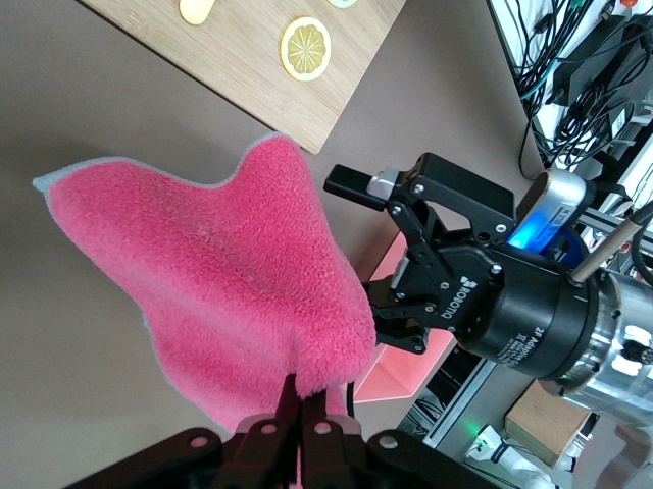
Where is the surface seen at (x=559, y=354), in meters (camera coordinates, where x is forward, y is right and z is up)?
(0.267, 0.156, -0.071)

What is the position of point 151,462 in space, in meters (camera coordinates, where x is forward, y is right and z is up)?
(0.100, -0.046, -0.055)

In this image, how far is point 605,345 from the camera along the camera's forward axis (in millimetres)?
257

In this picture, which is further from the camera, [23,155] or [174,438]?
[23,155]

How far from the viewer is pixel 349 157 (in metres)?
0.523

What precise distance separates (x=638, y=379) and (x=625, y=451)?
0.058 meters

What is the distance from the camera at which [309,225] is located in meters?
0.176

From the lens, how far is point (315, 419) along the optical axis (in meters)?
0.124

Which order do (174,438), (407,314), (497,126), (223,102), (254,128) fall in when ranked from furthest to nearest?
1. (497,126)
2. (254,128)
3. (223,102)
4. (407,314)
5. (174,438)

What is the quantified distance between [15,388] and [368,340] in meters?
0.405

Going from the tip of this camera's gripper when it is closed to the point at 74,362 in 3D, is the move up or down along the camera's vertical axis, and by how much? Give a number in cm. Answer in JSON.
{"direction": "down", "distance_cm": 5.6}

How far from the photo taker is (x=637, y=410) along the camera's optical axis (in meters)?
0.260

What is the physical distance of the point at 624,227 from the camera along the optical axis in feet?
0.776

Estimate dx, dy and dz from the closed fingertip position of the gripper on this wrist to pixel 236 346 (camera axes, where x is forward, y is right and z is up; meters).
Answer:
(0.008, -0.030, 0.019)

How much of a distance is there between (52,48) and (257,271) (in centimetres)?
24.8

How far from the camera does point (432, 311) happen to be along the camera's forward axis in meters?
0.287

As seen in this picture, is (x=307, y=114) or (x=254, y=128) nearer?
(x=254, y=128)

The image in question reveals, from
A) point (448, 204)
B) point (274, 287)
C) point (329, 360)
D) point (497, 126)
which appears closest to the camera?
point (329, 360)

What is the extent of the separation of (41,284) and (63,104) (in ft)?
0.532

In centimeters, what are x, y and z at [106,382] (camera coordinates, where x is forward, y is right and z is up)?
(44.3, -25.2, -15.1)

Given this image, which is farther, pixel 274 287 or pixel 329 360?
pixel 274 287

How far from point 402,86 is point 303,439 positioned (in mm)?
503

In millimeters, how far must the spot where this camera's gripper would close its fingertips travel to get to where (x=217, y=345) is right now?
46

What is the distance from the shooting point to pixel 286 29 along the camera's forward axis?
369 millimetres

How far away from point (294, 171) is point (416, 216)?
0.104m

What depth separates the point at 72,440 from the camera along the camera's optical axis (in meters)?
0.449

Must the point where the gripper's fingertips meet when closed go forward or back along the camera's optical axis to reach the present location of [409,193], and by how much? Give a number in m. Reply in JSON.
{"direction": "forward", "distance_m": 0.081}
